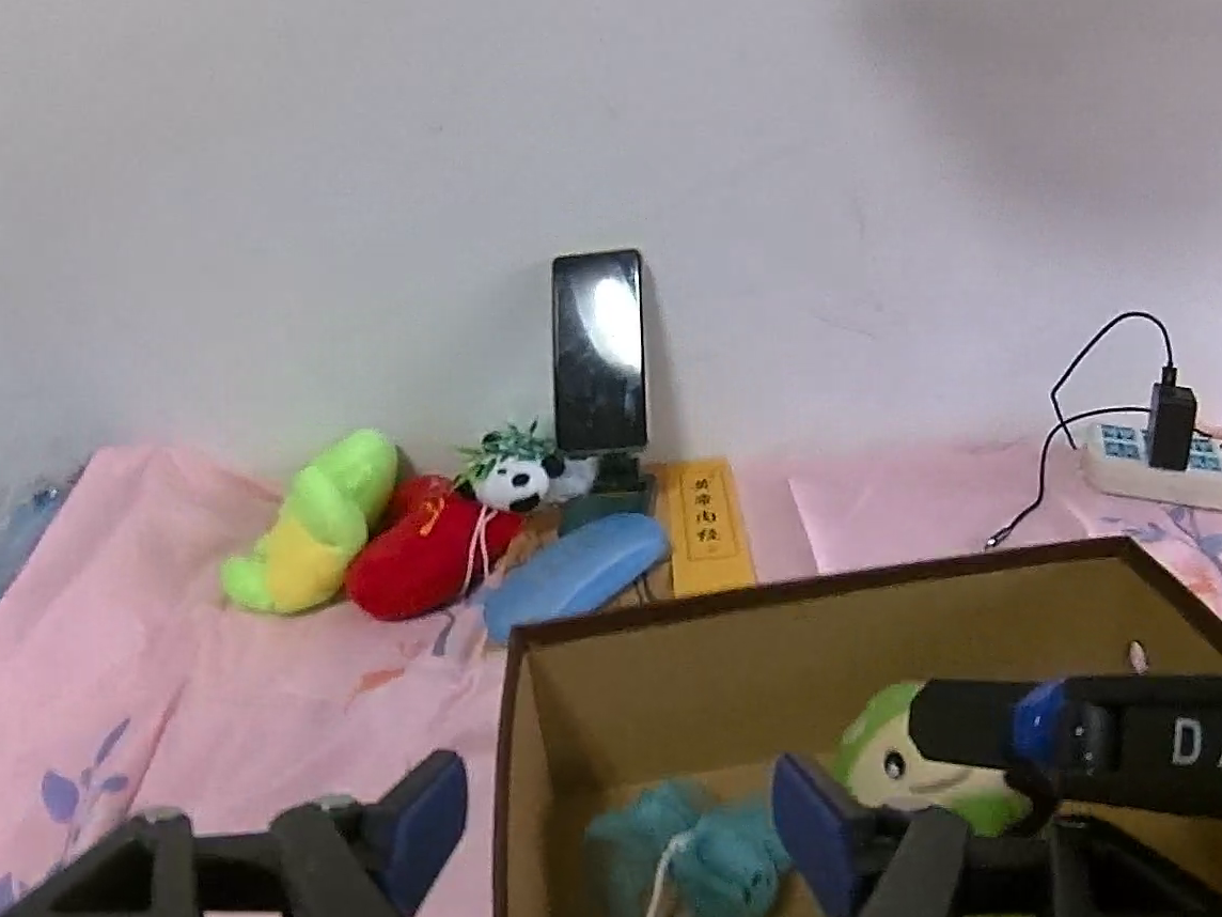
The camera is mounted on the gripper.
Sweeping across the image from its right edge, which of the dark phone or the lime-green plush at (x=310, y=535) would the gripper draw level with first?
The dark phone.

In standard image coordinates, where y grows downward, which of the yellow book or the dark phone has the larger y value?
The yellow book.

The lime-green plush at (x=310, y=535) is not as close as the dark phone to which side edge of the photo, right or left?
Right.

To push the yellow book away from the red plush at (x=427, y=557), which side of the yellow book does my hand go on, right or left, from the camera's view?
Left.

